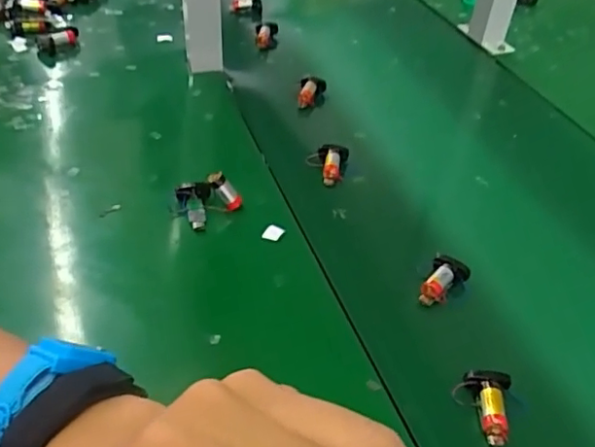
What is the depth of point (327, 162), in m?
0.617
